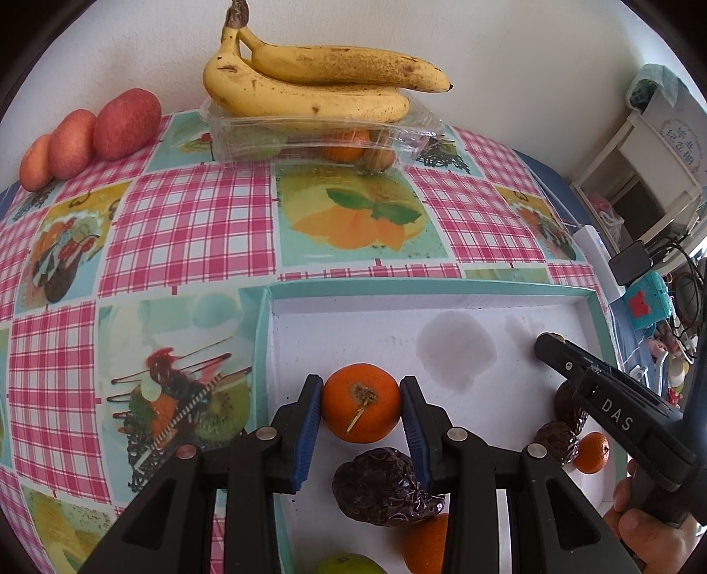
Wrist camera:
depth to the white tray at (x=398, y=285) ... 13.3 cm
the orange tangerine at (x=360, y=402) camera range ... 9.9 cm
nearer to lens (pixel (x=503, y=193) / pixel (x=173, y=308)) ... pixel (x=173, y=308)
